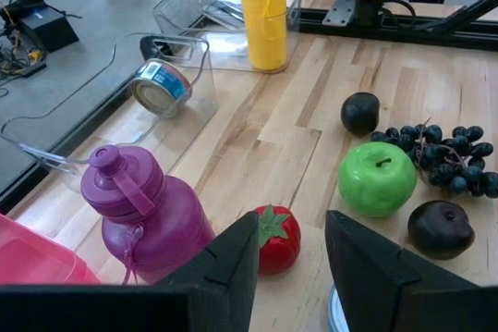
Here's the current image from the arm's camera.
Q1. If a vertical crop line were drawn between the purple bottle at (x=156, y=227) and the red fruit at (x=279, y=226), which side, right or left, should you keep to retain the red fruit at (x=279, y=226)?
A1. Right.

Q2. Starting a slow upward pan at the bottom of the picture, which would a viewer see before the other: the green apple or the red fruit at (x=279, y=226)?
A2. The red fruit.

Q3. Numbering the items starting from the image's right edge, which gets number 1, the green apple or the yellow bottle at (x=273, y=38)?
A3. The green apple.

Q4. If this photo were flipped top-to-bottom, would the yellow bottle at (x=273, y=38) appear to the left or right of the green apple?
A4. Left.

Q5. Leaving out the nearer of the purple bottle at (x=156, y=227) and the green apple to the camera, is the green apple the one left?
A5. Yes.

